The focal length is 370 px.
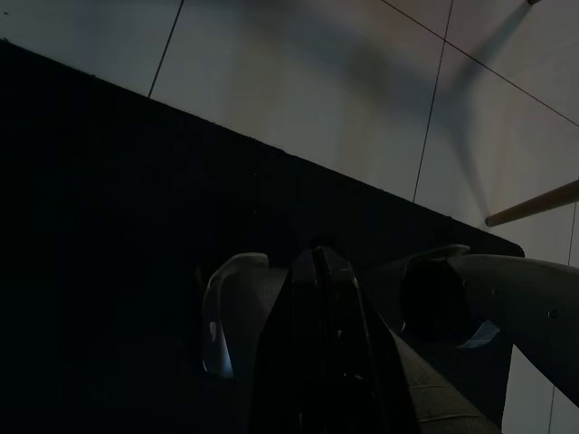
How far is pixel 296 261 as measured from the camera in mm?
101

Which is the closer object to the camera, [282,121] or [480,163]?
[282,121]

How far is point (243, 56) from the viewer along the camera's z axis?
634mm

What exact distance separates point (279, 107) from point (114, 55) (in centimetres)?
26.9

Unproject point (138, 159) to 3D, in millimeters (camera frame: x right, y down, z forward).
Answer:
(-211, -83, 494)

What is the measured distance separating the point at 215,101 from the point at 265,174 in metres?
0.162

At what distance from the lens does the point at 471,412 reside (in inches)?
4.33

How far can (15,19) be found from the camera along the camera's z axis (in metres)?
0.490

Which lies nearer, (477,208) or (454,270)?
(454,270)

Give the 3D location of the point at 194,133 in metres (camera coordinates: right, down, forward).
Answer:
(-0.144, -0.126, 0.525)

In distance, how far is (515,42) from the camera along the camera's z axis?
99.2cm

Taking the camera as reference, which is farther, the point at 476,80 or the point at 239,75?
the point at 476,80

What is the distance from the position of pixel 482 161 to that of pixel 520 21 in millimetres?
438

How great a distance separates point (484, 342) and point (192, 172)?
0.407 metres

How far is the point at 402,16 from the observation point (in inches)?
32.65

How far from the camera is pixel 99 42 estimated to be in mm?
530

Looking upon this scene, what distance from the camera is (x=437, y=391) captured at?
0.360 ft

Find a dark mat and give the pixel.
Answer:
[108,227]
